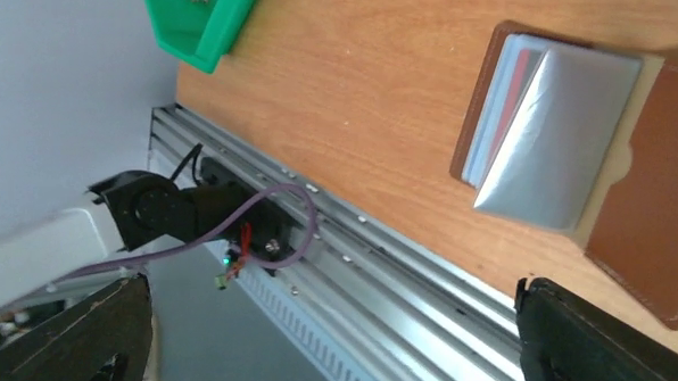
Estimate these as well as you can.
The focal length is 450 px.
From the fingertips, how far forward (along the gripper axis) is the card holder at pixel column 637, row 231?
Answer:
9.2 cm
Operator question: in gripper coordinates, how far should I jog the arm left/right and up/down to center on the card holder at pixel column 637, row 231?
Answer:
right by 13.7 cm, down by 5.1 cm
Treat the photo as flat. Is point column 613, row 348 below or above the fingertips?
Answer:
below
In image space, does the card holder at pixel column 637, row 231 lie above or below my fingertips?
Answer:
above
